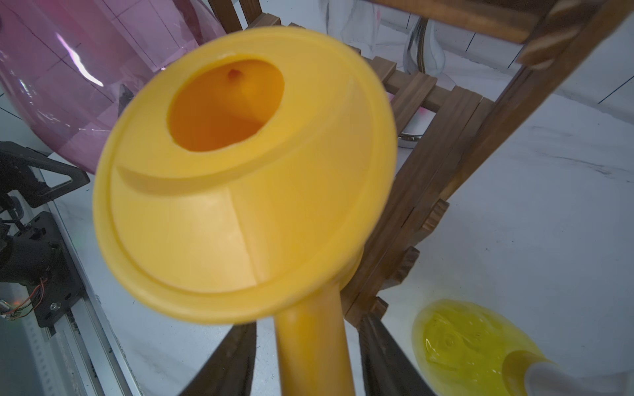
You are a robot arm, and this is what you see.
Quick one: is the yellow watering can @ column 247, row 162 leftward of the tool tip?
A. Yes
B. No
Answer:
A
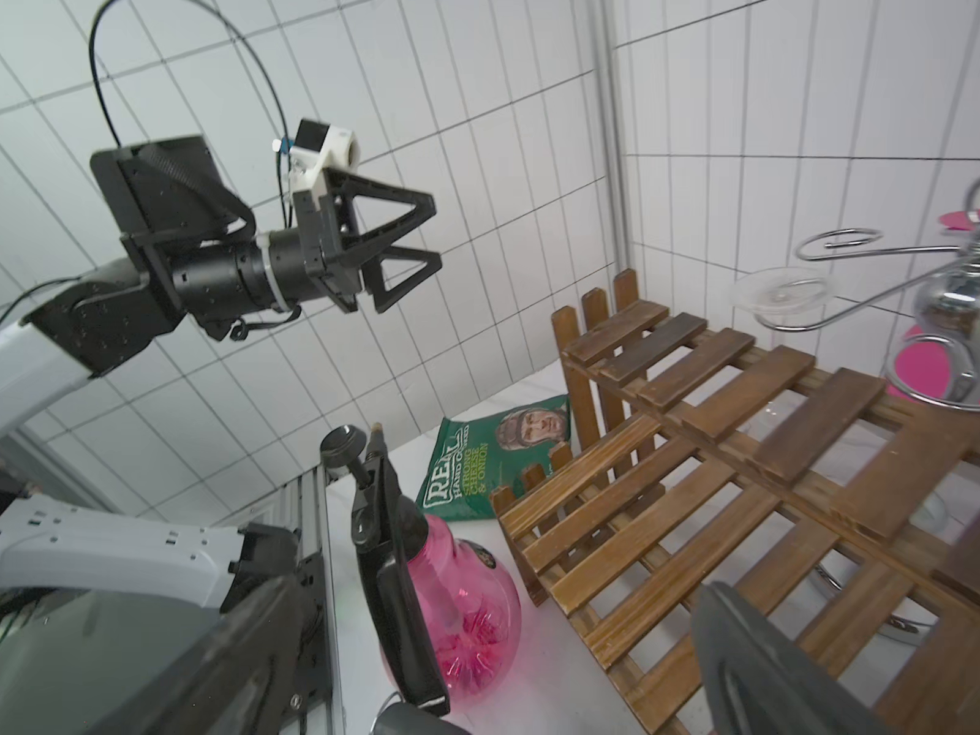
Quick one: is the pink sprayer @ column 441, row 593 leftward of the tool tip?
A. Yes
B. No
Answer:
A
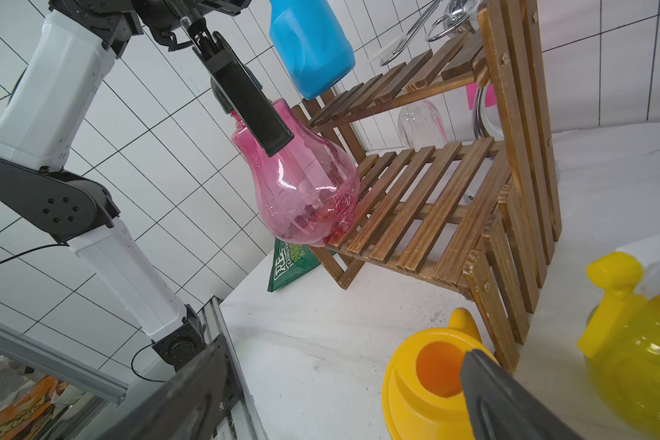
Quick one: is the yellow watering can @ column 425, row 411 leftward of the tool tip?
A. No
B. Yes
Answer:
A
